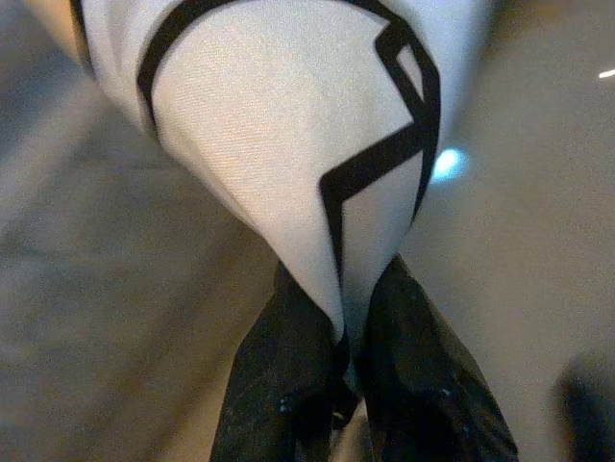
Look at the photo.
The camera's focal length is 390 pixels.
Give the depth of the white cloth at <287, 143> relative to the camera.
Somewhere near 0.061 m.
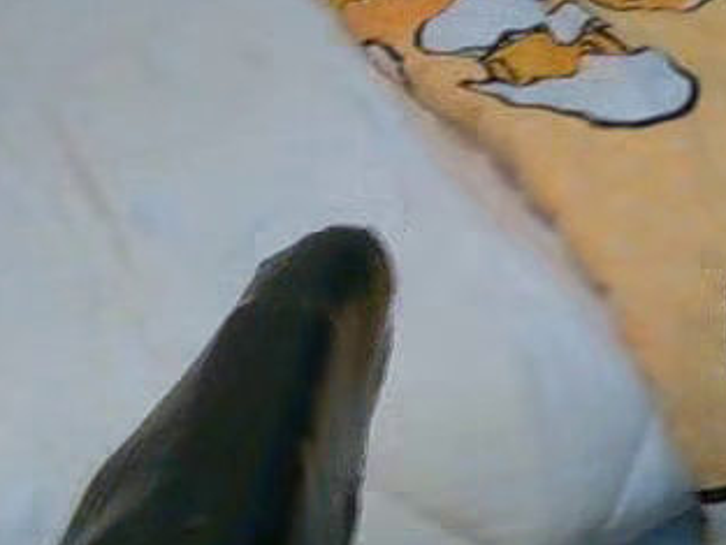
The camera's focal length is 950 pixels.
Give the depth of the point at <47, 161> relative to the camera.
Somewhere near 0.619 m.
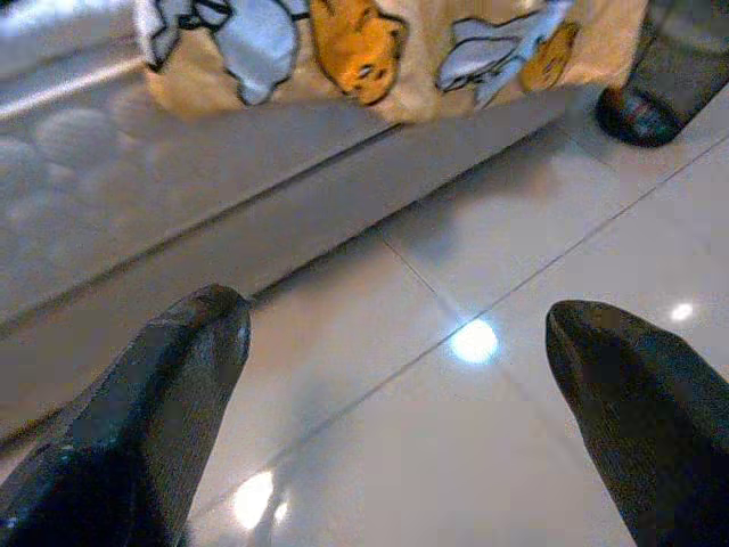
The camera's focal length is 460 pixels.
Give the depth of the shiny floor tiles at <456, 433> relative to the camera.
Somewhere near 0.740 m.
